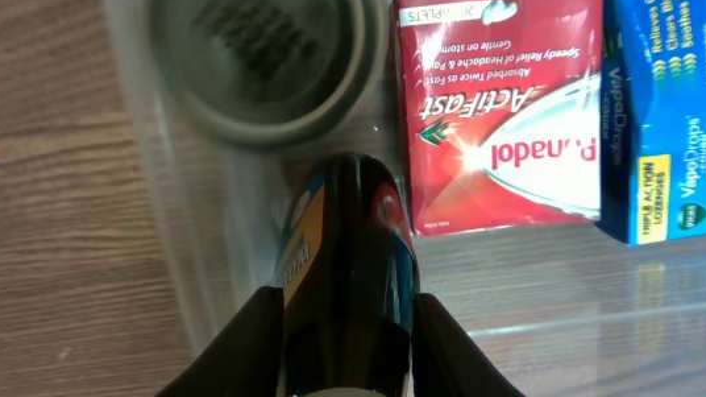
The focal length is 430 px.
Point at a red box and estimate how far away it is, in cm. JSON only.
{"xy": [497, 56], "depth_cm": 15.1}
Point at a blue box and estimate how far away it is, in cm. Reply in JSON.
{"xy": [684, 1], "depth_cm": 14.8}
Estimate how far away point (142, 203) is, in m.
0.20
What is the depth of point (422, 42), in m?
0.15
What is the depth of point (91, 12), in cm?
17.9
